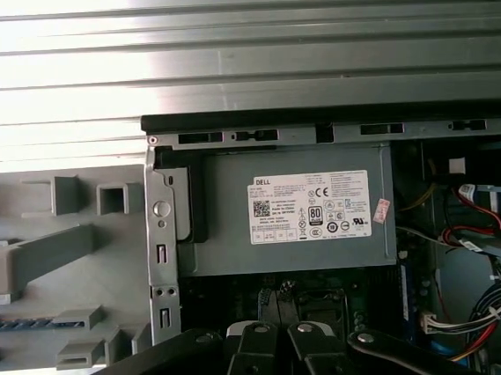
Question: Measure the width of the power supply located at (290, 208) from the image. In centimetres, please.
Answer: roughly 7.9 centimetres

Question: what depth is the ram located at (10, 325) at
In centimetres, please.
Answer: roughly 35.2 centimetres

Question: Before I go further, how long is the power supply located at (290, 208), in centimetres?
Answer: roughly 11.6 centimetres

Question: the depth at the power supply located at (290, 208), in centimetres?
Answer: roughly 22.2 centimetres

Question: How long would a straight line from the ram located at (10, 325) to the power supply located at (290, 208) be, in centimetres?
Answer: roughly 33.0 centimetres

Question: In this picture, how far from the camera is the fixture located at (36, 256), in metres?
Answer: roughly 0.262 metres

